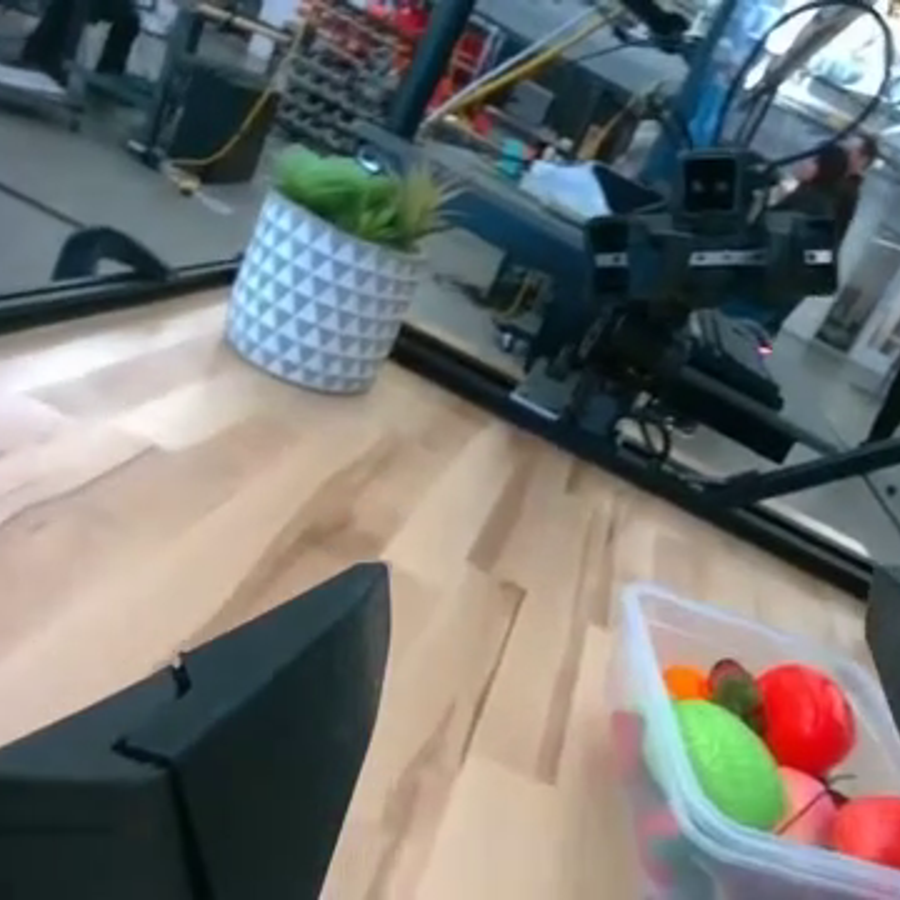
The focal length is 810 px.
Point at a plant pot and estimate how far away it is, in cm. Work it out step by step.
Location: (328, 286)
Edges: (240, 269), (396, 337)
Size in pixels = √((396 - 240)² + (337 - 269)²) = 170 px
Actual size ≈ 11.1 cm
Distance from the camera = focal length · actual size / size in pixels = 810 · 11.1 / 170 = 52.9 cm
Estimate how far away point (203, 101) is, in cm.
358.9
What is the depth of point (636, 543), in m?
0.54
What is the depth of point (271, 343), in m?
0.53
